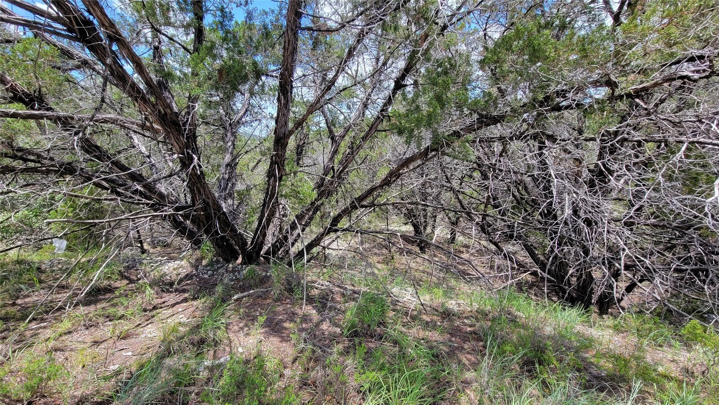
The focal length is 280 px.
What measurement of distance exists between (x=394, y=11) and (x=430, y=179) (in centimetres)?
177

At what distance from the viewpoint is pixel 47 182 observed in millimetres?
2420

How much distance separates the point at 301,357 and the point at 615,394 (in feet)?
7.05

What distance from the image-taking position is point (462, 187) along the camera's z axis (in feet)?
12.5

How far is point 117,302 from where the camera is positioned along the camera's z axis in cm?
271

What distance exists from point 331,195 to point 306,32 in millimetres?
1882

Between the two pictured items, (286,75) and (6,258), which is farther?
(6,258)

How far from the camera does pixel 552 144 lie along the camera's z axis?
2.88 meters

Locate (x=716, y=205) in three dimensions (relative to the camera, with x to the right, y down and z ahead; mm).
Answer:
(2892, 28, 2246)

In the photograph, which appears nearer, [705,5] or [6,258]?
[705,5]

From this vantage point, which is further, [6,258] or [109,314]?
[6,258]

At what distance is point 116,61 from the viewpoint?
6.71 ft

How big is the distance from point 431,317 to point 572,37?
2.85 meters

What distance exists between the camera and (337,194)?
133 inches

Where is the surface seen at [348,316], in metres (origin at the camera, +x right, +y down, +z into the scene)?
(-0.10, 1.03, 2.50)

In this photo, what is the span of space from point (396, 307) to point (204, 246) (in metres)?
2.53

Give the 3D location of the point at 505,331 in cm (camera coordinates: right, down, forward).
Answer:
(132, 117, 251)

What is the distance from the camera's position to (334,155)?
11.4ft

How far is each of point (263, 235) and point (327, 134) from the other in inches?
66.6

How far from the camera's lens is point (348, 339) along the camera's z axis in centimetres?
229

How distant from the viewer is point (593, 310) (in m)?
3.81
